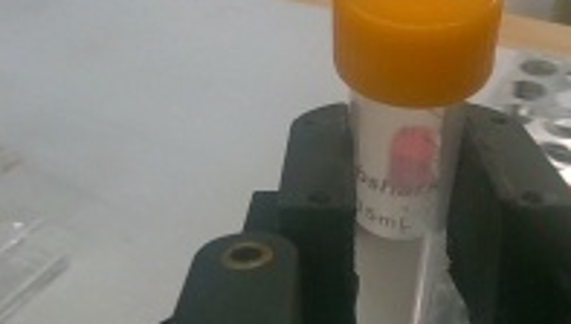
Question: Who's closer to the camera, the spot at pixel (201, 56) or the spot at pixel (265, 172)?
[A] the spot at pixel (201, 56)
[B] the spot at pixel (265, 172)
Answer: [B] the spot at pixel (265, 172)

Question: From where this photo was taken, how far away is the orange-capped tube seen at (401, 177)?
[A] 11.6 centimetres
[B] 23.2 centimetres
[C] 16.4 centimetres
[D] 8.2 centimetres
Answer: [D] 8.2 centimetres

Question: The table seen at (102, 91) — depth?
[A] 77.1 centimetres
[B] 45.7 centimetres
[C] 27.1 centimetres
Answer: [B] 45.7 centimetres

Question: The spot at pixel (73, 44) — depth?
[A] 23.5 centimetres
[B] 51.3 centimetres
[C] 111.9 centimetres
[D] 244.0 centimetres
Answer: [B] 51.3 centimetres

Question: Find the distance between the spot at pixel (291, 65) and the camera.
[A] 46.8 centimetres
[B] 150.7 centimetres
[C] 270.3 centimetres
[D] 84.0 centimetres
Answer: [A] 46.8 centimetres

